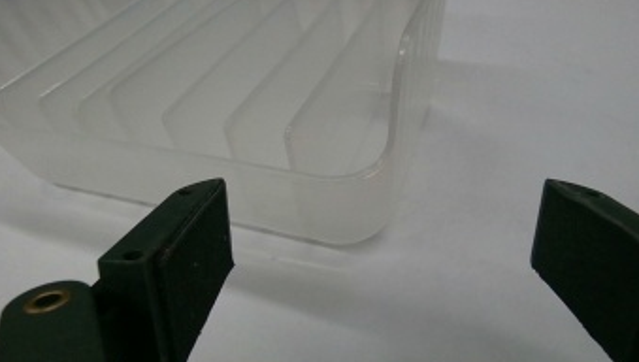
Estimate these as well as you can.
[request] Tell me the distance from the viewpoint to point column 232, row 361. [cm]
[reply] That's 15.7cm.
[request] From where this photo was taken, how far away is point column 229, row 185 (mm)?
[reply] The camera is 169mm from point column 229, row 185.
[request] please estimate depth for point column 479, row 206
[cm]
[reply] Looks like 18.9cm.
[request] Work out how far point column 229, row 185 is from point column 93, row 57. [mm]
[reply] roughly 136mm
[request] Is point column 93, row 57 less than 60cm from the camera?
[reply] Yes.
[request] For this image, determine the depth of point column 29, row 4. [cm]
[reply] Roughly 24.2cm from the viewpoint.
